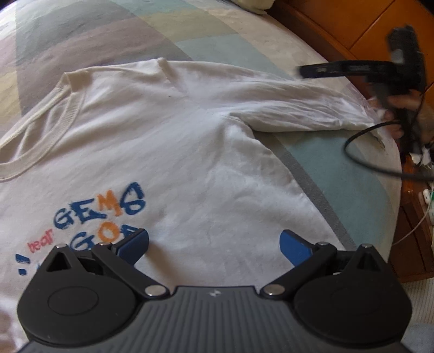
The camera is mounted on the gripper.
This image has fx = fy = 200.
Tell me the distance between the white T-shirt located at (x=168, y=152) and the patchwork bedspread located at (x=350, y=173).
10.9 inches

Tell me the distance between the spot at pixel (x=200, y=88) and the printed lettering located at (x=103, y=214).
7.3 inches

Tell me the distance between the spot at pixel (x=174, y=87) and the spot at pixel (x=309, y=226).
8.8 inches

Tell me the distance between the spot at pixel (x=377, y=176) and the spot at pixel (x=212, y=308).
16.7 inches

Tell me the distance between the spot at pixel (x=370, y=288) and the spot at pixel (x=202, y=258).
5.1 inches

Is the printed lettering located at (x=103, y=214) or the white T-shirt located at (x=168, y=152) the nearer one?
the printed lettering

